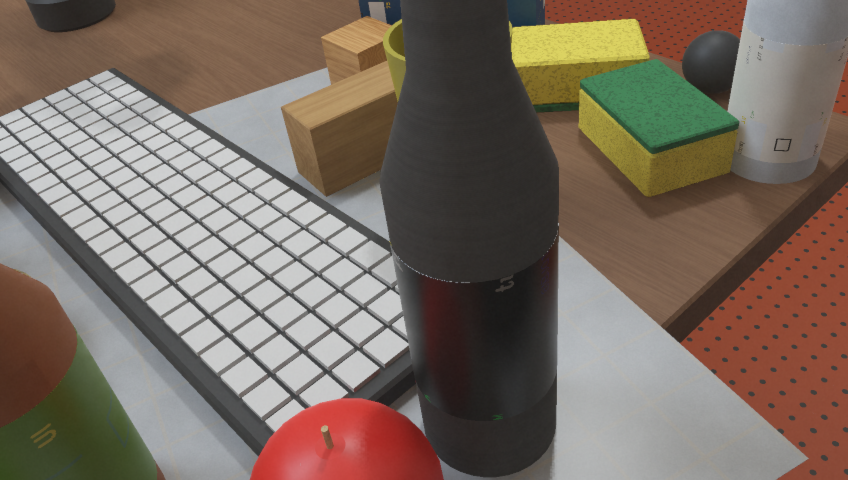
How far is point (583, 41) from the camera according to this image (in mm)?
521

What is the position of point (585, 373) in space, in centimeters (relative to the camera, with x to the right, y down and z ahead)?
(7.6, 6.3, 35.2)

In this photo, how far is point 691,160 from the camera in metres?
0.436

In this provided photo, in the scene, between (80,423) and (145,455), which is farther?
(145,455)

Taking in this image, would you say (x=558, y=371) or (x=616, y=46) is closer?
(x=558, y=371)

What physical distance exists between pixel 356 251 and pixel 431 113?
20.3cm

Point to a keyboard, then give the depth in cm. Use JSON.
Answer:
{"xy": [211, 253], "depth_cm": 42.4}

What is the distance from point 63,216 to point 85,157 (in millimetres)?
65

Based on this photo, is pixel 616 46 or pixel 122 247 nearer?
pixel 122 247

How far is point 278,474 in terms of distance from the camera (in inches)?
10.03

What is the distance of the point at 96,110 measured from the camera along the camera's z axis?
574mm

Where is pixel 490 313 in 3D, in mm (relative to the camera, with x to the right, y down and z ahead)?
(22, 25, 251)

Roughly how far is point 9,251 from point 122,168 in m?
0.087

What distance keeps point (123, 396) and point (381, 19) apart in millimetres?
347

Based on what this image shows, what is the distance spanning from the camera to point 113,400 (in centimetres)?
28.7

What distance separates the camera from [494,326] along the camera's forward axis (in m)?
0.256

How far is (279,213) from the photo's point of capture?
44.5 cm

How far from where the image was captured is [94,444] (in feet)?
0.888
